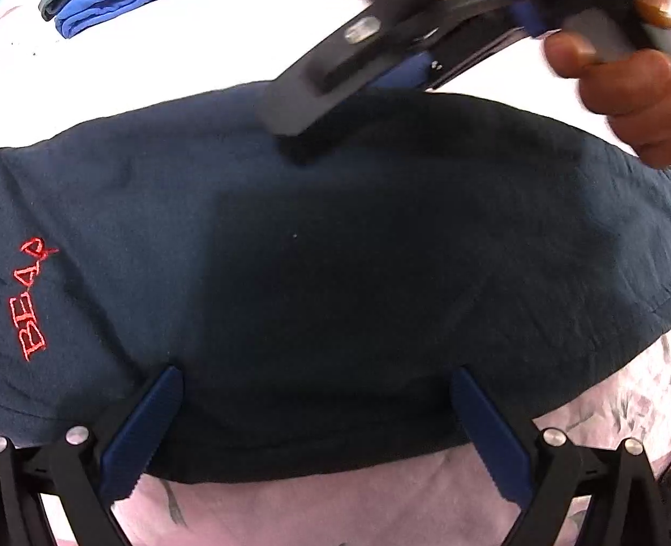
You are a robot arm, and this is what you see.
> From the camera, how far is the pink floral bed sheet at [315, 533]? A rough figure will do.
9 cm
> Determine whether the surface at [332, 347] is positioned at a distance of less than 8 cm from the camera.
no
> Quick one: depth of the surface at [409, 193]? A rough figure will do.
12 cm
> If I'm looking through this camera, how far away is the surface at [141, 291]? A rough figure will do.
10 cm
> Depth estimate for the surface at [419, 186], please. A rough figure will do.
12 cm
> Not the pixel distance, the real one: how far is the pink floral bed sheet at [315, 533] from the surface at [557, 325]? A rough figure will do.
13 cm
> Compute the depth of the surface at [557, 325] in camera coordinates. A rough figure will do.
12 cm
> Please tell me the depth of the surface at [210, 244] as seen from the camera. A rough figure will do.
11 cm
